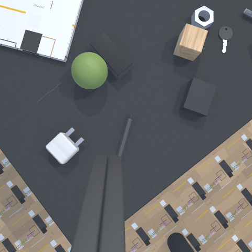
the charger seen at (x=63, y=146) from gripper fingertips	22cm
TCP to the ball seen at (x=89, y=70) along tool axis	20cm
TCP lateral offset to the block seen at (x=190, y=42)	11cm right
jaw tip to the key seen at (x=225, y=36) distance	35cm
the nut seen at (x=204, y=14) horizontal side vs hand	Right
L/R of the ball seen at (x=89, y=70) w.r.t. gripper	Left
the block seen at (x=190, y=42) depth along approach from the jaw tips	25cm
